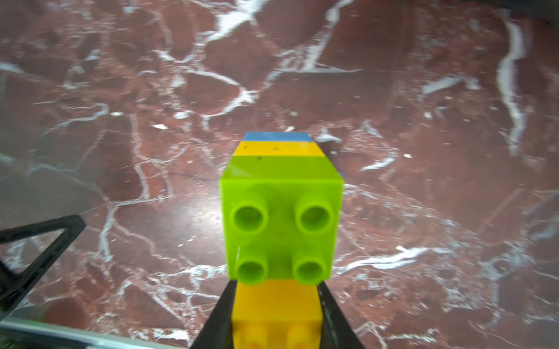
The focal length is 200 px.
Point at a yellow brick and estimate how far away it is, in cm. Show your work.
Pixel: (276, 318)
Edge pixels: (232, 314), (322, 314)
Span in the image = 322 − 232 = 90 px
Physical span ≈ 3.1 cm
Distance from the camera = focal length × physical span / span in the image = 200 × 3.1 / 90 = 6.9 cm
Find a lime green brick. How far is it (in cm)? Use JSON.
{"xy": [280, 193], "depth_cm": 5.7}
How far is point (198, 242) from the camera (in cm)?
24.6
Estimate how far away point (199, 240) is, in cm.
24.5
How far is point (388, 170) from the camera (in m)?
0.208
